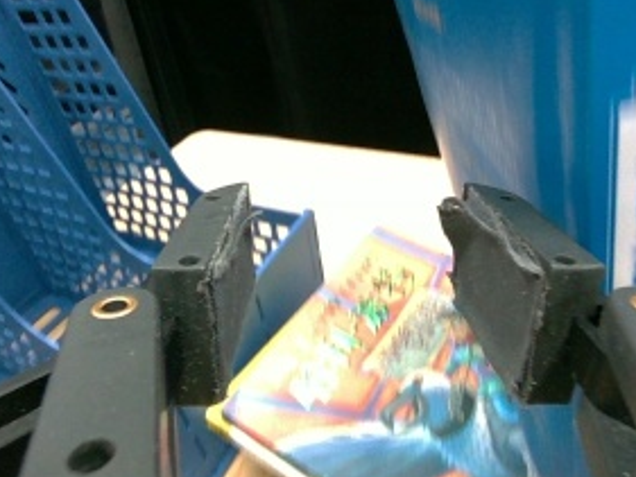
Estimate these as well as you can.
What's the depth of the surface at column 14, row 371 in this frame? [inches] 14.7 inches
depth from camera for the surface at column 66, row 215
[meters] 0.363 meters
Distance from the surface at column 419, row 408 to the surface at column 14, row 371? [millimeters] 306 millimeters
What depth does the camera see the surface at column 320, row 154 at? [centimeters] 62.2 centimeters
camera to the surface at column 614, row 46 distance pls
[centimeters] 7.3 centimeters
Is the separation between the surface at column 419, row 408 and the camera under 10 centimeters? nope
